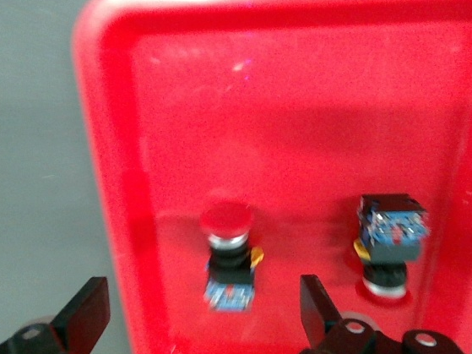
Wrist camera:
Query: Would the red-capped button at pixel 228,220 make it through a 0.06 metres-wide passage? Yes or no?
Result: yes
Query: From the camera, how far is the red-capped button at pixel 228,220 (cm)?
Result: 23.8 centimetres
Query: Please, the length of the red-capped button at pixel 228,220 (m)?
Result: 0.038 metres
